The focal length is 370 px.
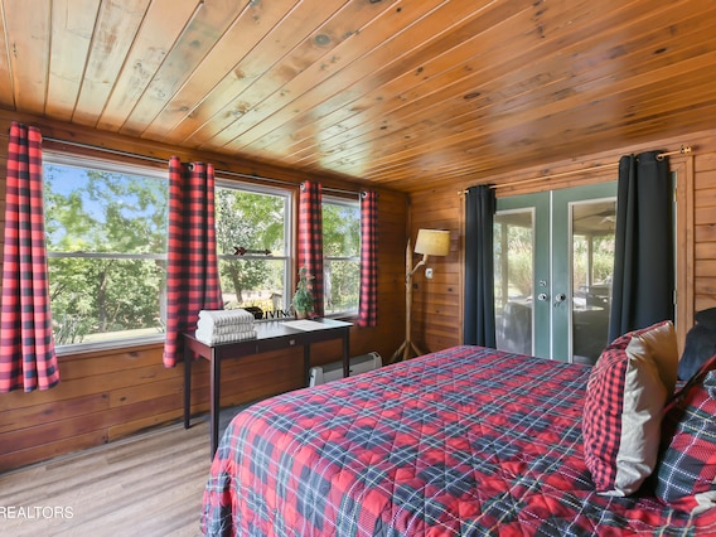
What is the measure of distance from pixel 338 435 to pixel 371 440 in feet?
0.39

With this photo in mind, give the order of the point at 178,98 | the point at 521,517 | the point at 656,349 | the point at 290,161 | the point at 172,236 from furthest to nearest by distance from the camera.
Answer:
the point at 290,161 → the point at 172,236 → the point at 178,98 → the point at 656,349 → the point at 521,517

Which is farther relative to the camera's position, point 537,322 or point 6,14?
point 537,322

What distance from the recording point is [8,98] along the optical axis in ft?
7.01

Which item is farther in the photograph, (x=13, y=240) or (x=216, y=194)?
(x=216, y=194)

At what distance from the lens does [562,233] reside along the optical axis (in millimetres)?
3317

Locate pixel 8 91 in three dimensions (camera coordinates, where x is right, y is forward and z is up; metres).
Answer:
(-1.91, 2.04, 0.97)

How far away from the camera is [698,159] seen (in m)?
2.59

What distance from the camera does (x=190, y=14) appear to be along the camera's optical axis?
1396mm

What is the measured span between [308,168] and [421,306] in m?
2.19

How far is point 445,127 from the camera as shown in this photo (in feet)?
8.29

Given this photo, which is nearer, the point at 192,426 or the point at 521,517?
the point at 521,517

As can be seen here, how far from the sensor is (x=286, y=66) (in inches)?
68.7

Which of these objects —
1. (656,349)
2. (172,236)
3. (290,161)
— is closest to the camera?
(656,349)

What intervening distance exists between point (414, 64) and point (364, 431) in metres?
1.62

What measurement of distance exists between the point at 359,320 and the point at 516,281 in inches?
66.3

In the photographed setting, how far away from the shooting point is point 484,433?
4.48ft

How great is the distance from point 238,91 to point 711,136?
3170 mm

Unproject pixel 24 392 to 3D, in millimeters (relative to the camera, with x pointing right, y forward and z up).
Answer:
(-2107, 2359, -785)

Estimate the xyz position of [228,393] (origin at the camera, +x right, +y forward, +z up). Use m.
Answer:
(-1.12, 3.21, -1.09)

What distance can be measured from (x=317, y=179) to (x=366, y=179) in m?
0.57

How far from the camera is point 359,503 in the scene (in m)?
1.01

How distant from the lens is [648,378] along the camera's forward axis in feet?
3.25
